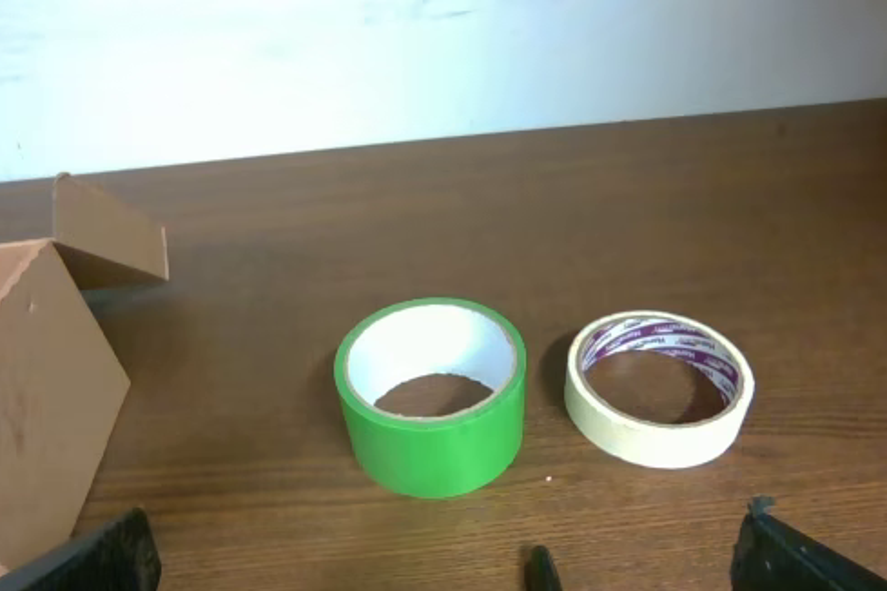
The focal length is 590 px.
Suppose a hand passes sideways just in front of the lens, blocking the green tape roll near column 434, row 455 earlier than the pale tape roll near column 655, row 445. From which side, right or left, did it enter? left
To centre the pale tape roll near column 655, row 445 in the frame, would a right or left pan of the camera help? right
